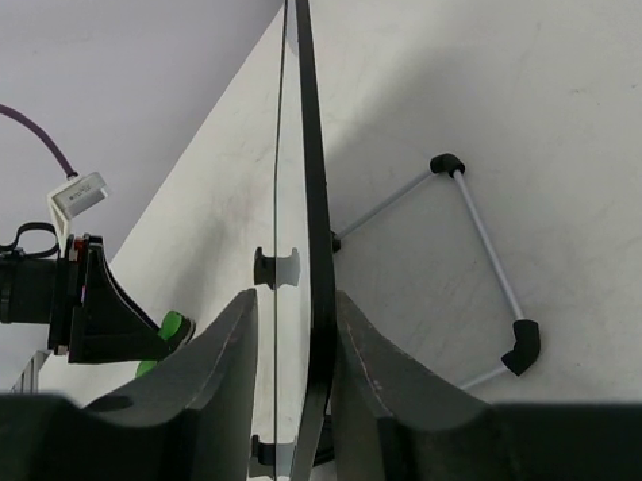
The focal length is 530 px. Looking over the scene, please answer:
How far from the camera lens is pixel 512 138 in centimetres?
32.1

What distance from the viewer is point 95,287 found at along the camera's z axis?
0.43 m

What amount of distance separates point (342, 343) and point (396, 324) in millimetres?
214

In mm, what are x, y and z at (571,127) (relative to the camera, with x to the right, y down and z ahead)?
(137, -62, 295)

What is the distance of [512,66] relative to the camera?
0.35m

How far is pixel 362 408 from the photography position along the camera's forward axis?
7.3 cm

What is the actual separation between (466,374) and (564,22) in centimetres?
23.2

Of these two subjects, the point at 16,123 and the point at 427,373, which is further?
the point at 16,123

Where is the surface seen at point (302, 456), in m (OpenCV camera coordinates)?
(-0.005, 0.061, 0.148)

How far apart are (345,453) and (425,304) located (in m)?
0.22

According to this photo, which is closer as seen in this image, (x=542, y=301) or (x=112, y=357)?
(x=542, y=301)

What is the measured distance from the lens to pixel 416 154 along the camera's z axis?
37.8 centimetres

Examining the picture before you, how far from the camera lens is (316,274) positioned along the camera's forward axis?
0.412 ft

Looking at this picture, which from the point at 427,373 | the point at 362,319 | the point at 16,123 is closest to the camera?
the point at 427,373

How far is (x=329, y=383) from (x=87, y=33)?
30.19 inches

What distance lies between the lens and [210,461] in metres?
0.07

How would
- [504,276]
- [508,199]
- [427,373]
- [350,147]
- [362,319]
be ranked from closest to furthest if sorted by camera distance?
[427,373] → [362,319] → [504,276] → [508,199] → [350,147]

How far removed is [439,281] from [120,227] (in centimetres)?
66.1

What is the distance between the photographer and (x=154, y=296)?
0.60 m

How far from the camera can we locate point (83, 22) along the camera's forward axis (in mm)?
722

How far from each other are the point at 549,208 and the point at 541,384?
0.09 m

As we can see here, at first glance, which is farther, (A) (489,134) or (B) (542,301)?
(A) (489,134)

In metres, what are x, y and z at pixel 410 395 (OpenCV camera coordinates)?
(0.013, 0.023, 0.078)
